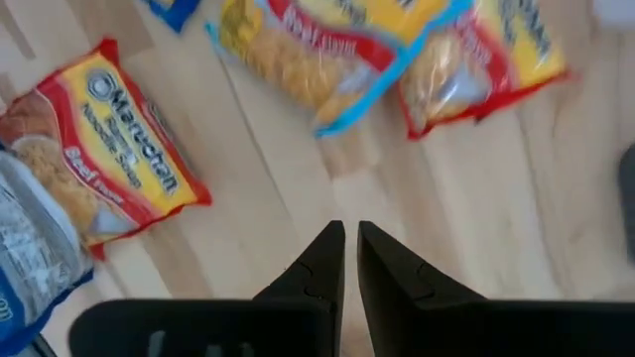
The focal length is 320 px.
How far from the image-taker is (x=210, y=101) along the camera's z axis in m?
0.252

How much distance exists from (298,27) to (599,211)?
0.292 metres

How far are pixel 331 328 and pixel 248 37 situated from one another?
20.0 centimetres

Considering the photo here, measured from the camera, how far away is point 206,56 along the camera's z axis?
243 mm

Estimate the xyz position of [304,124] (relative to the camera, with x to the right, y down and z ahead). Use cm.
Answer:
(-1.4, -4.4, 25.7)

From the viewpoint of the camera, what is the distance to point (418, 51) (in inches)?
7.37

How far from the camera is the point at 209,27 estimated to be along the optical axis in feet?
0.752

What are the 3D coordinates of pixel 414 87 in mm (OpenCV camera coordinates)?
(60, -59, 205)

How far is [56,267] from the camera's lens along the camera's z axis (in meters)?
0.230

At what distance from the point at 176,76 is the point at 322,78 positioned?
127 millimetres

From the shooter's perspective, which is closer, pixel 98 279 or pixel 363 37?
pixel 363 37

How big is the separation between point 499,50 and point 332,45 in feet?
0.348

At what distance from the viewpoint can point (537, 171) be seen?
0.265 meters

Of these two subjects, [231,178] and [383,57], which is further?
[231,178]

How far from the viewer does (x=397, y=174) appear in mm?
267

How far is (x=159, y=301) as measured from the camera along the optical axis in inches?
1.38

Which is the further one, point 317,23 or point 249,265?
point 249,265
